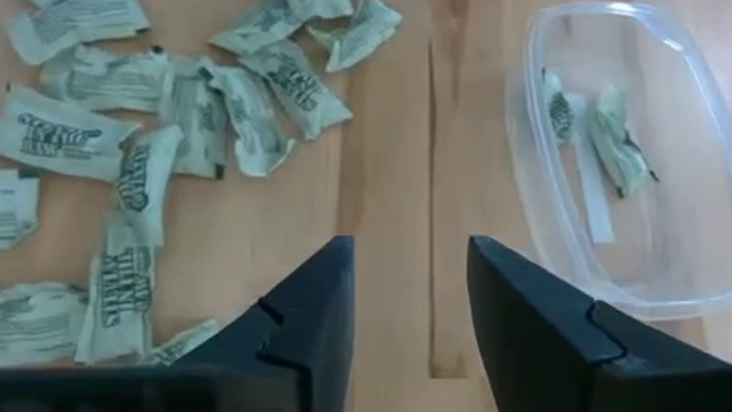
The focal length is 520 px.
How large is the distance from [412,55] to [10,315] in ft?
0.681

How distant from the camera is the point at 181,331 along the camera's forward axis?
21.0cm

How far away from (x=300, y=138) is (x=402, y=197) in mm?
55

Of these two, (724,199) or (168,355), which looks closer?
(168,355)

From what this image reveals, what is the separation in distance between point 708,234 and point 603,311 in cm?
24.7

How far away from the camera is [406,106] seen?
0.844 feet

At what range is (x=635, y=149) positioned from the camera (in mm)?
270

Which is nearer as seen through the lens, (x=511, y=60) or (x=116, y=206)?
(x=116, y=206)

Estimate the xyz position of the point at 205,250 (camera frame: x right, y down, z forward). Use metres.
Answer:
(-0.066, 0.018, 0.220)

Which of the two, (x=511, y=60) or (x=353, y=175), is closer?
(x=353, y=175)

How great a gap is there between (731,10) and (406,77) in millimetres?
233

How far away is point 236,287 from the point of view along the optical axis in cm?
21.8

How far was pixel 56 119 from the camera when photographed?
8.50 inches

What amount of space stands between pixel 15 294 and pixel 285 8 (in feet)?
0.548

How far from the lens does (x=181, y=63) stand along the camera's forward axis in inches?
9.17

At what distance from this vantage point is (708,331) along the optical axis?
0.257m

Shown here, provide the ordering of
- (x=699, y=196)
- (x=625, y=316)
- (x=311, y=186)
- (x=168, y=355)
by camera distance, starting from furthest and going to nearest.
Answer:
(x=699, y=196), (x=311, y=186), (x=168, y=355), (x=625, y=316)

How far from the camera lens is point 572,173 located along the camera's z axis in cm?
26.6

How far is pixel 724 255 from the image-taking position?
0.271m

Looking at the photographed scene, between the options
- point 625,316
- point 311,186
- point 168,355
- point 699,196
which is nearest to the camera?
point 625,316

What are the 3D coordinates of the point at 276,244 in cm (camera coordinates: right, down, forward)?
(-3.8, 1.6, 22.6)

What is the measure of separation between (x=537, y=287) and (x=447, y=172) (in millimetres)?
173

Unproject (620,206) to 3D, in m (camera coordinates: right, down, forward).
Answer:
(0.132, 0.000, 0.267)
